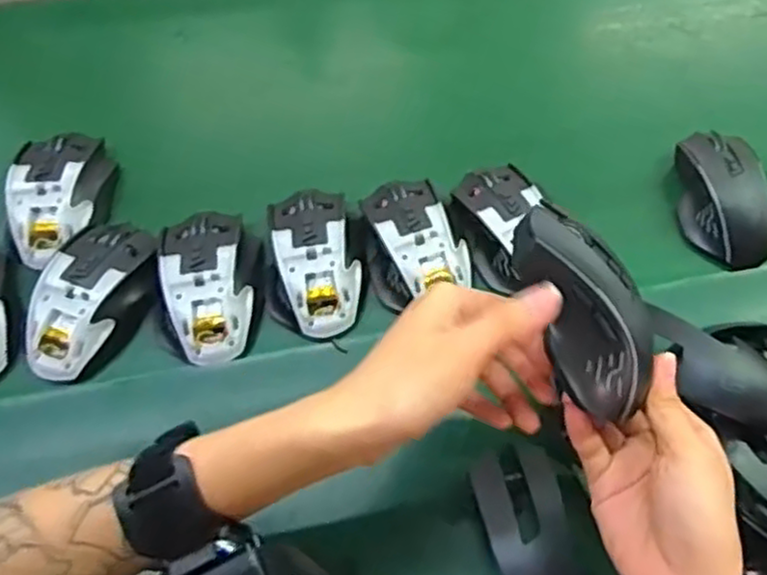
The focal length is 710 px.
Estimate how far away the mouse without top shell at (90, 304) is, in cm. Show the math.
Edge pixels: (137, 228), (38, 377)
Real size ≈ 12.8 cm
Size in pixels = √((137 - 38)² + (377 - 228)²) = 179 px
Depth = focal length × real size / size in pixels = 710 × 12.8 / 179 = 50.8 cm
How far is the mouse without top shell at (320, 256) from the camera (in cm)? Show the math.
Edge pixels: (311, 189), (320, 341)
Real size ≈ 11.3 cm
Size in pixels = √((320 - 311)² + (341 - 189)²) = 152 px
Depth = focal length × real size / size in pixels = 710 × 11.3 / 152 = 52.8 cm
